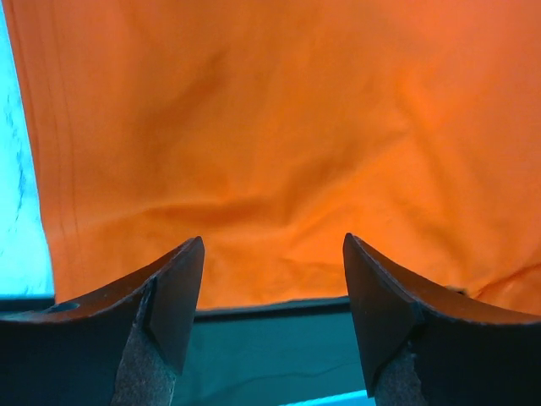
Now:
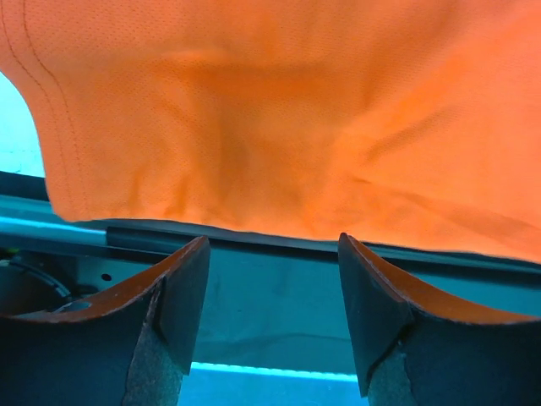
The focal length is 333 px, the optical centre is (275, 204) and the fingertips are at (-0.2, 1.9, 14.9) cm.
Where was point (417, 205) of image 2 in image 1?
[323, 270]
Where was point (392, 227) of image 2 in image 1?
[311, 287]
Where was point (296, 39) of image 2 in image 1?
[239, 187]
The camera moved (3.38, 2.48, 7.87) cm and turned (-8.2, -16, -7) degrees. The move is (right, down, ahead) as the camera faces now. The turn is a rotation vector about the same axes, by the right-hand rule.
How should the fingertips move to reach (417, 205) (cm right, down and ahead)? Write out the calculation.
Same point in image 1: (323, 270)
Lens distortion: small
With the camera's turn undone = (323, 270) rotated by (8.2, 16, 7) degrees = (416, 236)
Disparity in y = 236 - 205 = 31 px
Pixels from centre = 236 - 204 = 32 px
Depth = (focal length · move down - pixels from centre · move ahead) / disparity = (333 · 2.48 - 32 · 7.87) / 31 = (825.84 - 251.84) / 31 = 574 / 31 = 18.5 cm
Right of the camera = (x - centre x) · depth / focal length = (417 - 275) · 18.5 / 333 = 7.9 cm
Down from the camera = (y - centre y) · depth / focal length = (205 - 204) · 18.5 / 333 = 0.1 cm
Offset = (right, down, depth) - fingertips = (7.9, 0.1, 18.5) - (-0.2, 1.9, 14.9) = (8.1, -1.8, 3.6) cm
If I closed now, would that point be between the fingertips? no
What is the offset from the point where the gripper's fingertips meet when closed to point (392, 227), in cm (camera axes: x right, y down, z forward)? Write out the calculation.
Same point in image 1: (311, 287)
Lens distortion: small
With the camera's turn undone = (311, 287) rotated by (8.2, 16, 7) degrees = (400, 251)
Disparity in y = 251 - 227 = 24 px
Pixels from centre = 251 - 204 = 47 px
Depth = (focal length · move down - pixels from centre · move ahead) / disparity = (333 · 2.48 - 47 · 7.87) / 24 = (825.84 - 369.89) / 24 = 455.95 / 24 = 19.0 cm
Right of the camera = (x - centre x) · depth / focal length = (392 - 275) · 19.0 / 333 = 6.7 cm
Down from the camera = (y - centre y) · depth / focal length = (227 - 204) · 19.0 / 333 = 1.3 cm
Offset = (right, down, depth) - fingertips = (6.7, 1.3, 19.0) - (-0.2, 1.9, 14.9) = (6.9, -0.6, 4.1) cm
If I closed now, would that point be between the fingertips? no
